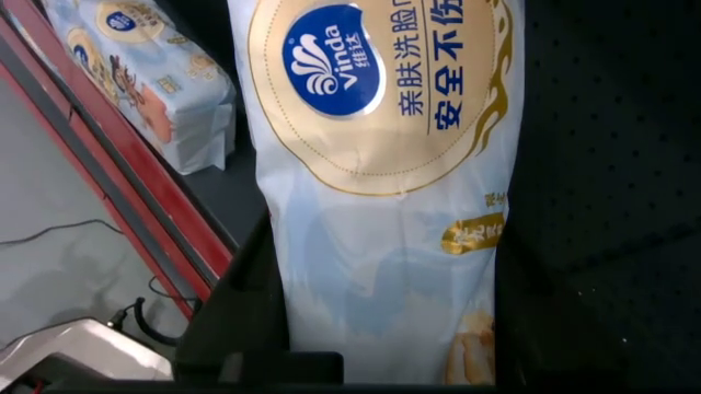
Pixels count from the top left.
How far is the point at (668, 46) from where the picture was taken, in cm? 28.4 centimetres.
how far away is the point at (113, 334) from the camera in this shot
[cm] 90.6 centimetres.
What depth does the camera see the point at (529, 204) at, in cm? 44.0 centimetres.
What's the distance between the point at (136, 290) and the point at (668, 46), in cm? 133.1 centimetres.
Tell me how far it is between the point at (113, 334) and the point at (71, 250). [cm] 42.9 centimetres.
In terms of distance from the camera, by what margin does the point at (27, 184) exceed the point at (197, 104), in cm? 87.9 centimetres.
